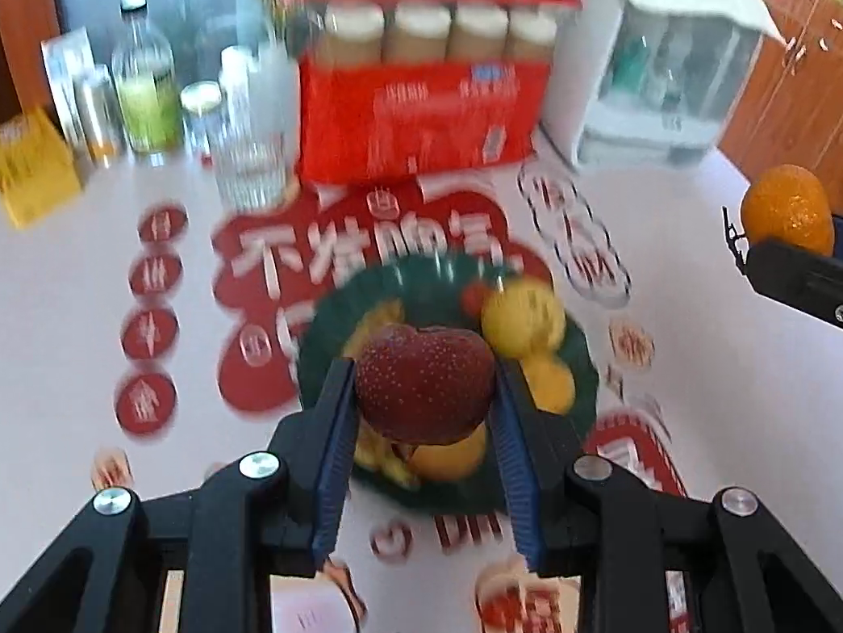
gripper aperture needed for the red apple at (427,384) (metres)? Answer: About 0.031 metres.
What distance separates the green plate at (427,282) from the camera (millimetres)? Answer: It's roughly 439 millimetres from the lens.
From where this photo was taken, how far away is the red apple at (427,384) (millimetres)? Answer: Close to 103 millimetres.
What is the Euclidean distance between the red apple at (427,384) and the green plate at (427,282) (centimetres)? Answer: It's about 33.6 centimetres.
